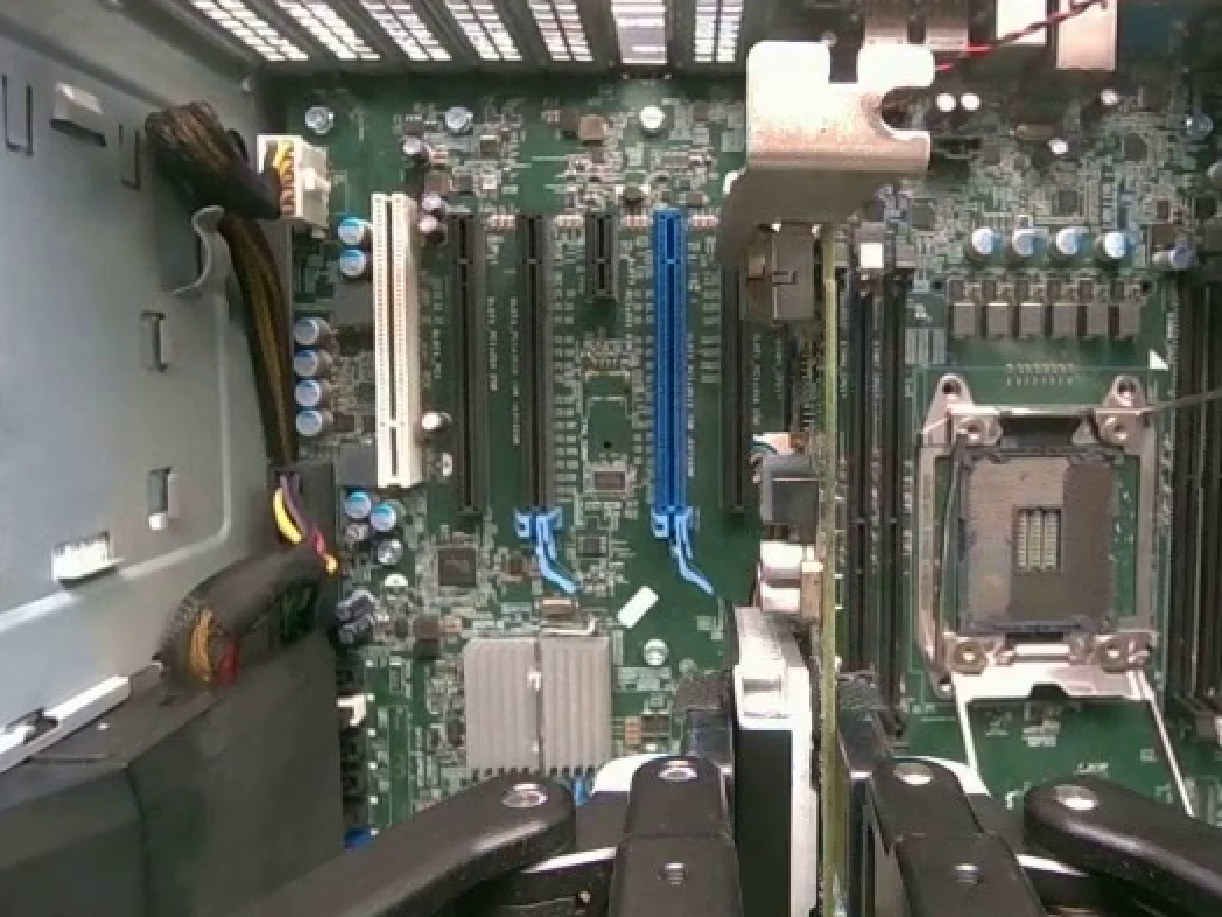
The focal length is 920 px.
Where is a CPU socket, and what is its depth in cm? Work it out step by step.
Location: (1034, 530)
Edges: (1035, 407), (1035, 691)
Size in the image = 691 - 407 = 284 px
Physical size ≈ 8.8 cm
Distance = focal length · physical size / size in the image = 920 · 8.8 / 284 = 28.5 cm
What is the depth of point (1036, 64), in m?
0.26
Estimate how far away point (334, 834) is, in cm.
26.6
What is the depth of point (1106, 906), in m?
0.10
